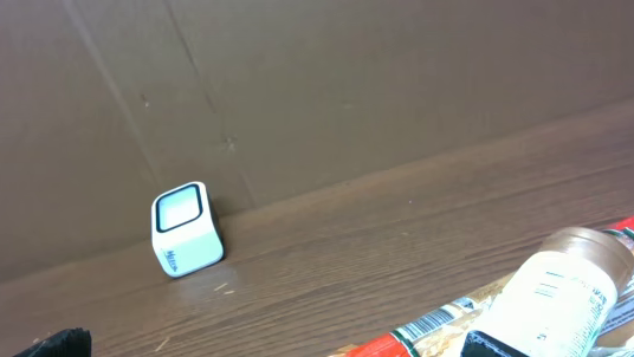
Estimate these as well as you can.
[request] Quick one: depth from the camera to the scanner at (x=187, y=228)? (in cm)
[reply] Roughly 53.0 cm.
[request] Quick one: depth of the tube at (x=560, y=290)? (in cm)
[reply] Roughly 22.2 cm.
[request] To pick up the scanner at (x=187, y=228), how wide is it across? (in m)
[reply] That'd be about 0.096 m.
